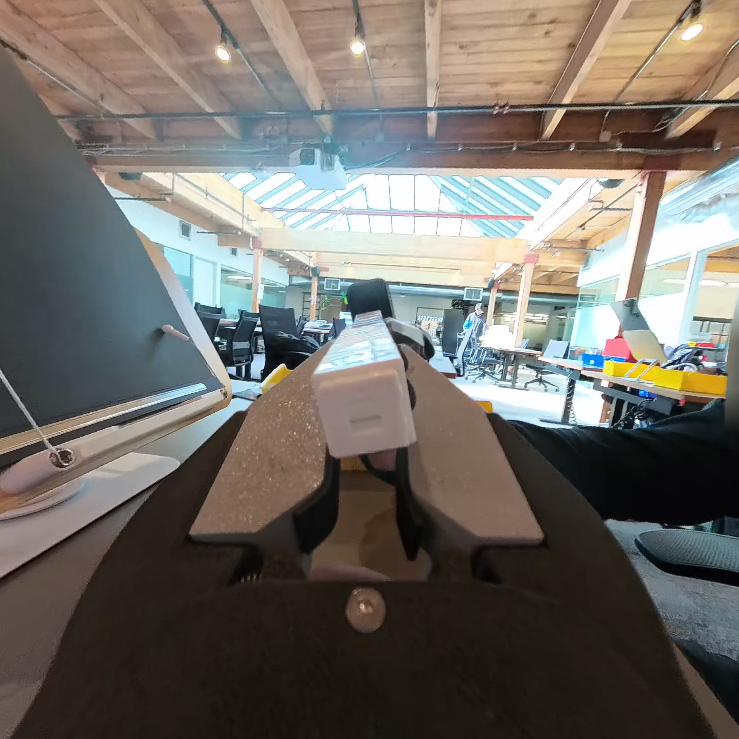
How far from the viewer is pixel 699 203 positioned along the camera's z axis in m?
4.025

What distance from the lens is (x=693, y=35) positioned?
250.8 centimetres

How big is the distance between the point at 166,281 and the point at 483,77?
4266 mm

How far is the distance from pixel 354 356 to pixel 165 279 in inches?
15.99

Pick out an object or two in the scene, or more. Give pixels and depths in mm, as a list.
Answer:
- black sleeve (616, 466): 341 mm

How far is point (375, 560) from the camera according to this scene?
256mm

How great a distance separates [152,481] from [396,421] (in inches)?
14.29

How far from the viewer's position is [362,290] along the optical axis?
34.0cm

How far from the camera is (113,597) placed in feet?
0.176

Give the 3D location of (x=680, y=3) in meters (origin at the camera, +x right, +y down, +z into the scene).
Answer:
(2.255, -2.654, 2.491)

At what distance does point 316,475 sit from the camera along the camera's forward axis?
0.075 metres

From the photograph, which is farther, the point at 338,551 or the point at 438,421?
the point at 338,551

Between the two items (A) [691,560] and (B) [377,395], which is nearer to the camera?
(B) [377,395]

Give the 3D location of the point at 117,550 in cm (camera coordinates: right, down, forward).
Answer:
(-4.6, 3.3, 6.0)

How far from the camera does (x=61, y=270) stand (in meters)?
0.265

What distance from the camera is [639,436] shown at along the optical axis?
0.359m

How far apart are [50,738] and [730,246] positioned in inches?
247.54

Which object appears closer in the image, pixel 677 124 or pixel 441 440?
pixel 441 440
